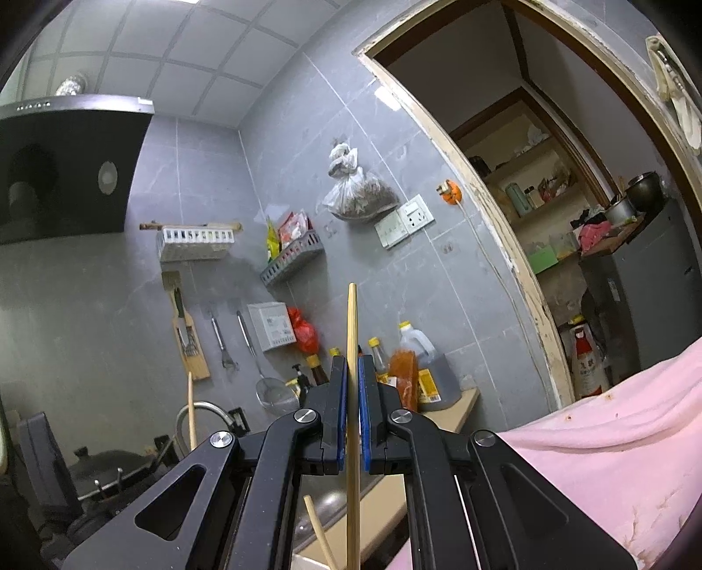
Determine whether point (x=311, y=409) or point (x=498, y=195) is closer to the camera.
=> Point (x=311, y=409) sits closer.
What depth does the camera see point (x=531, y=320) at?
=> Close to 55.7 cm.
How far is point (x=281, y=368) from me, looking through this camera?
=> Roughly 88.7 cm from the viewpoint.
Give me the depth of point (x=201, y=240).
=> Point (x=201, y=240) sits about 72.8 cm away.
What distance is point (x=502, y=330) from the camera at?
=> Depth: 60.3 cm.
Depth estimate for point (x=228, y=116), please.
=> 115.0 cm or so.
